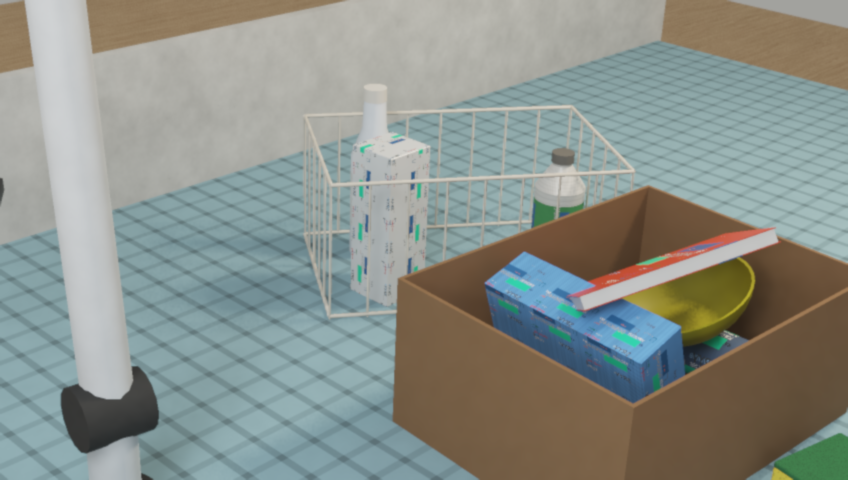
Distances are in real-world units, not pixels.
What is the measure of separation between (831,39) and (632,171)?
4.380 m

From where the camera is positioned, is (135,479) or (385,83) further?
(385,83)

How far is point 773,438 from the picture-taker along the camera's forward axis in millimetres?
1233

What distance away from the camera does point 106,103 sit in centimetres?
168.1

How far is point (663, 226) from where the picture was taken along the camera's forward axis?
146.0 centimetres

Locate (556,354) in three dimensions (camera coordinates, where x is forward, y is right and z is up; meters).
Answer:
(1.236, 0.134, -0.116)

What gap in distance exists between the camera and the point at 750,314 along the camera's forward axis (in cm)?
139.8

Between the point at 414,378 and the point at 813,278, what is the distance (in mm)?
450

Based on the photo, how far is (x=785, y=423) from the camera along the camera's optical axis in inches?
48.84

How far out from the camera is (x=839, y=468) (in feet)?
3.934

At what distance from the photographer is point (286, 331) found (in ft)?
4.767

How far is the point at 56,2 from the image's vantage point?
924 millimetres

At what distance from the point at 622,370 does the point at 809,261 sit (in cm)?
29.7

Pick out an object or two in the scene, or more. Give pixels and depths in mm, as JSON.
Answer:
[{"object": "box", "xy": [388, 213], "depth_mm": 1464}]

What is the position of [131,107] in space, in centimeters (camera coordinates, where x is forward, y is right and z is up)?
(171.3, -41.0, 18.6)

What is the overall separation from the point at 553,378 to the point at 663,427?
4.10 inches

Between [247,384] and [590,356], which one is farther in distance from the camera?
[247,384]

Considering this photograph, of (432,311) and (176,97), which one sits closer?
(432,311)
